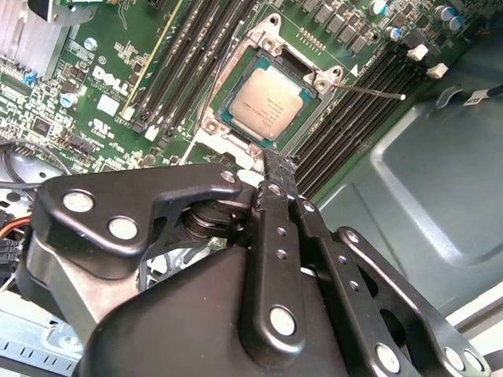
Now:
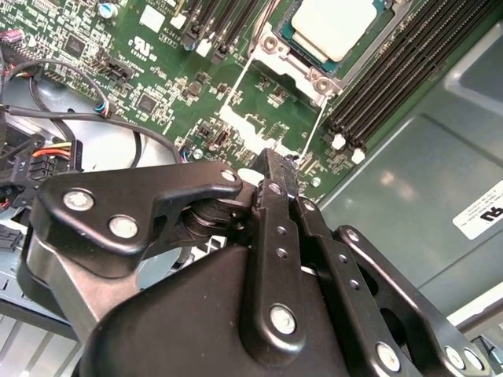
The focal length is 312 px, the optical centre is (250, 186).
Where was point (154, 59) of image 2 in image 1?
[112, 136]
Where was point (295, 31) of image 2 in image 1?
[232, 117]
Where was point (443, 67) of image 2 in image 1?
[369, 143]
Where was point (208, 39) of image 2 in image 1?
[156, 125]
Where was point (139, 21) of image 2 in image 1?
[97, 107]
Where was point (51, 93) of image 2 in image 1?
[23, 159]
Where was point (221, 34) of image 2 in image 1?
[169, 117]
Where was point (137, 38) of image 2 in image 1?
[95, 120]
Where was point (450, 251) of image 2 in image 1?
hidden
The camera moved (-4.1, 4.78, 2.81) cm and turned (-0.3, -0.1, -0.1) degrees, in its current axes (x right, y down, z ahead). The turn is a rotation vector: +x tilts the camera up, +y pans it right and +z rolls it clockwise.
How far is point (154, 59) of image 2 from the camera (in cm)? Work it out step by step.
Match in image 1: (112, 136)
Lens distortion: small
Without the rotation = (112, 136) rotated by (0.3, 0.1, 0.1) degrees = (113, 134)
Shift in y = 134 − 59 = 75 px
Pixels from centre = 134 − 186 = -52 px
Depth = (focal length × move down − pixels from centre × move ahead) / shift = (312 × 4.78 − (-52) × 2.81) / 75 = (1491.36 − (-146.12)) / 75 = 1637.48 / 75 = 21.8 cm
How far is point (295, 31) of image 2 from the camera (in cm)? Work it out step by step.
Match in image 1: (232, 117)
Lens distortion: small
Without the rotation = (232, 117) rotated by (0.3, 0.1, 0.1) degrees = (233, 115)
Shift in y = 115 − 31 = 84 px
Pixels from centre = 115 − 186 = -71 px
Depth = (focal length × move down − pixels from centre × move ahead) / shift = (312 × 4.78 − (-71) × 2.81) / 84 = (1491.36 − (-199.51)) / 84 = 1690.87 / 84 = 20.1 cm
